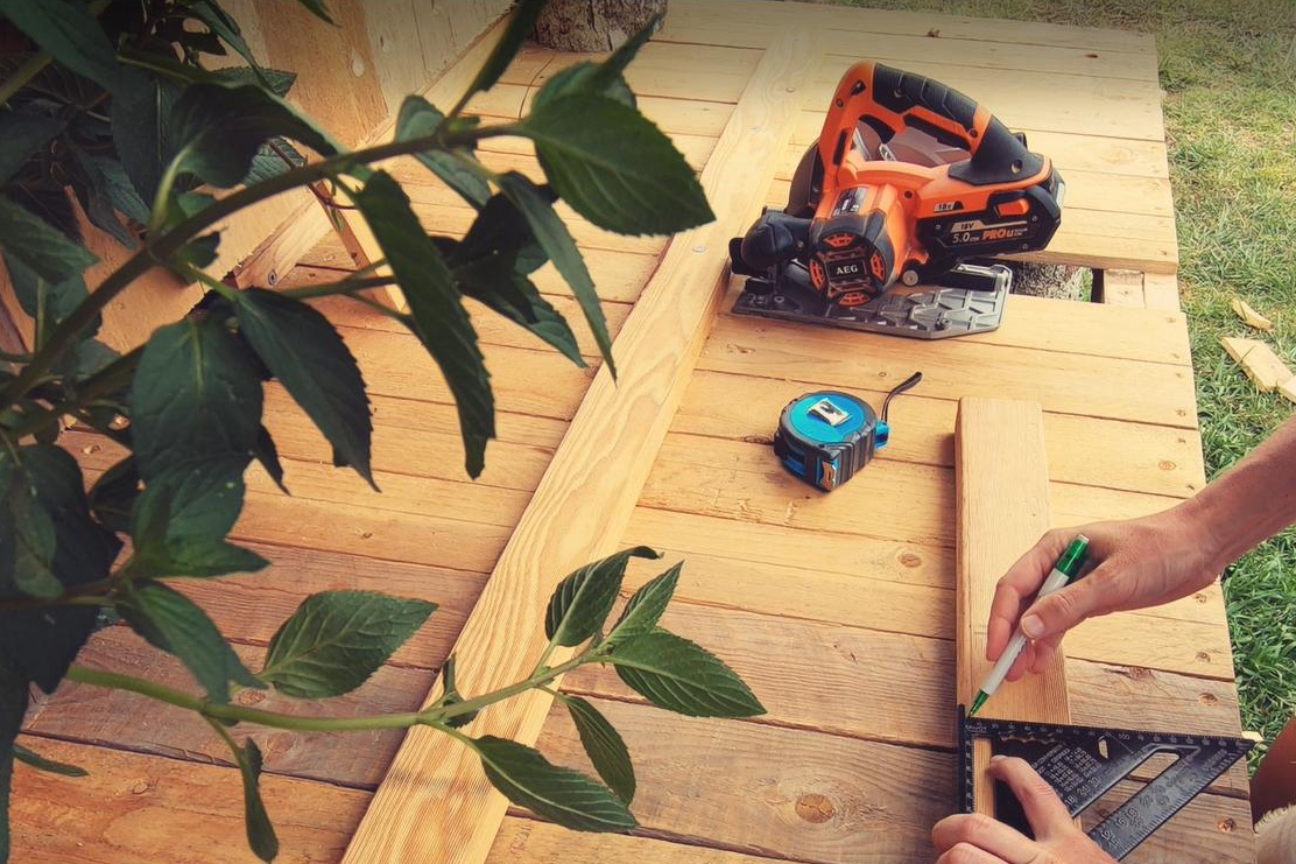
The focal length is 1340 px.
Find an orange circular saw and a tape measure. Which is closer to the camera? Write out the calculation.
Orange circular saw: pixel (900, 213), depth ≈ 122.7 cm
Tape measure: pixel (832, 435), depth ≈ 97.8 cm
Comparison: 97.8 < 122.7
Closer to the camera: tape measure
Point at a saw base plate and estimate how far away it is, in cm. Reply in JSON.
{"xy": [887, 308], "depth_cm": 119.1}
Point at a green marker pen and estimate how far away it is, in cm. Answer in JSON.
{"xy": [1014, 648], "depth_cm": 81.1}
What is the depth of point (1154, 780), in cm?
79.9
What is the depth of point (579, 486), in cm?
94.3
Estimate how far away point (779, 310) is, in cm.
117.8
